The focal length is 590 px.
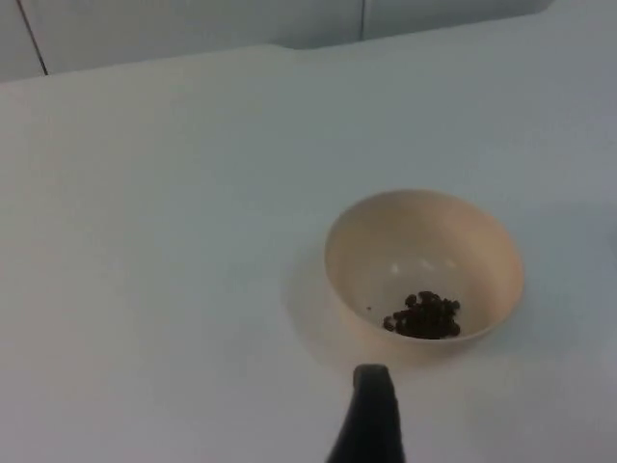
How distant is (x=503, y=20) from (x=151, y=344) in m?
0.637

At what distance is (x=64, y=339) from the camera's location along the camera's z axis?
0.464m

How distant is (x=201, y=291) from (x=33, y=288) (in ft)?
0.456

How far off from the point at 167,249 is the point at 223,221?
0.058m

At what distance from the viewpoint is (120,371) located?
0.446 meters

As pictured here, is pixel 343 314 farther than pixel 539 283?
No

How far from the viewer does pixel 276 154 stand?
24.23 inches

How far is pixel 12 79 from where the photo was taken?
2.263 feet

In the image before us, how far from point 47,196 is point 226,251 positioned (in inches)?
7.39

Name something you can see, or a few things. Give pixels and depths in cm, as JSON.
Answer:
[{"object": "bowl", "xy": [424, 265], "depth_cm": 51.7}]

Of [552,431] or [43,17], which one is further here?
[43,17]

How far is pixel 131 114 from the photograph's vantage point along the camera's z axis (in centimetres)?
65.7

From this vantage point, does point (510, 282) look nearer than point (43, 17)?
Yes

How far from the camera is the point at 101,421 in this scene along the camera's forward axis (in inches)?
16.57

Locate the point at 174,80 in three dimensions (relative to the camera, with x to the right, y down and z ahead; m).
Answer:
(-0.162, -0.191, 0.701)

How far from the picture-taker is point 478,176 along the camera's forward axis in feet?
1.957

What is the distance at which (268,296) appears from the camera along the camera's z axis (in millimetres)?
495

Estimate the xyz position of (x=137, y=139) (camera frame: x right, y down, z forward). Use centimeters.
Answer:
(-18.5, -10.8, 62.8)
